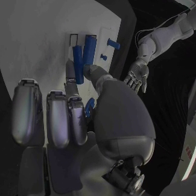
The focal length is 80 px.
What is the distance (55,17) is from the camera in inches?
3.65

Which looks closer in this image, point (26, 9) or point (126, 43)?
point (26, 9)

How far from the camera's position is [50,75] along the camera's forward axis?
0.461 feet

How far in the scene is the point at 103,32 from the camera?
22.1 centimetres

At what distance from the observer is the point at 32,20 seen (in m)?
0.067

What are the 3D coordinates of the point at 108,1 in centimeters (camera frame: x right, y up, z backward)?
(4.2, 23.3, -17.6)

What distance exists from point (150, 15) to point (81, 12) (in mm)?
1374

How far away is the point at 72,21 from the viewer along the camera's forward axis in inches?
4.84

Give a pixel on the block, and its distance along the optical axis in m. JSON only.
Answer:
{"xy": [90, 49], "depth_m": 0.167}

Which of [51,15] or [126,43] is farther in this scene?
[126,43]

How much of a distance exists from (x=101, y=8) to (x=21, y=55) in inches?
8.50

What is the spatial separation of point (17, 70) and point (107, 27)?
26.8 cm

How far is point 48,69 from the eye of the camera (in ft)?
0.426

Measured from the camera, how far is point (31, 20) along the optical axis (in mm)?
65

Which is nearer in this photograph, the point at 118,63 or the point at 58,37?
the point at 58,37

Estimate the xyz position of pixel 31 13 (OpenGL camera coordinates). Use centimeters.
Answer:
(-8.9, 9.0, -5.9)

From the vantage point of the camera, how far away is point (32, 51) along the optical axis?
3.49 inches

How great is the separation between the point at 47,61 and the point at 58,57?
0.023 m
